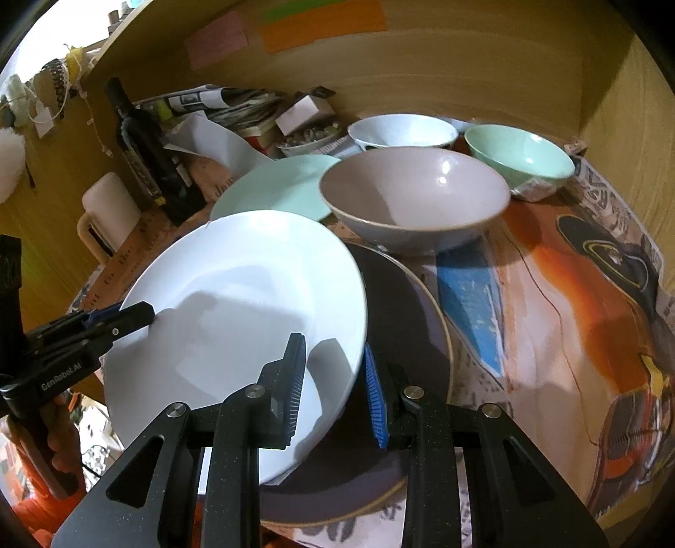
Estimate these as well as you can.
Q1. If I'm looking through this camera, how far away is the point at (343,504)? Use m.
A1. 0.088 m.

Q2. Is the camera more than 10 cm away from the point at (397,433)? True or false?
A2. False.

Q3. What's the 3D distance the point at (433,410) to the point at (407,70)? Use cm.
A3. 42.7 cm.

